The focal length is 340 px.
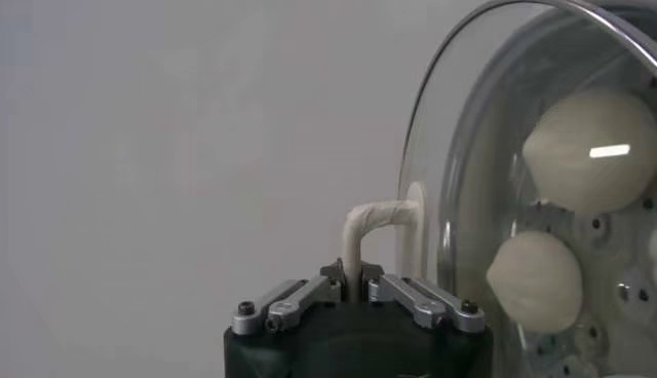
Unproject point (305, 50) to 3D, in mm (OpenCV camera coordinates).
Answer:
(-35, -196, 473)

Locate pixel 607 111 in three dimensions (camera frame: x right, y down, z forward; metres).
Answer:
(0.162, -0.046, 0.196)

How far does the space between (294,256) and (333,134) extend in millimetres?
178

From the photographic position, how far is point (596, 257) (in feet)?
0.731

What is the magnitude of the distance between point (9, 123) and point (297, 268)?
427 mm

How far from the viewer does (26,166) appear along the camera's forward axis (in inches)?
17.47

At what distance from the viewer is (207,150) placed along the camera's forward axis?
461 mm

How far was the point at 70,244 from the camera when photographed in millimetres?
445

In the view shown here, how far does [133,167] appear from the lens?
452mm

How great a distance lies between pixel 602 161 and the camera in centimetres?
18.7

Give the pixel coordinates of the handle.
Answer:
(375, 220)

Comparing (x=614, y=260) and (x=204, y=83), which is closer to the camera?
(x=614, y=260)

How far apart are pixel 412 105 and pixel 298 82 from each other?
16.3 cm

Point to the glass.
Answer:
[452,154]

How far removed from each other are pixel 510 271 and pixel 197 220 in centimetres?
37.7

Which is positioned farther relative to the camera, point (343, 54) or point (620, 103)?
point (343, 54)

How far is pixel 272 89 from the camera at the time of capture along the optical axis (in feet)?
1.540

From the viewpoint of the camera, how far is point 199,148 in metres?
0.459
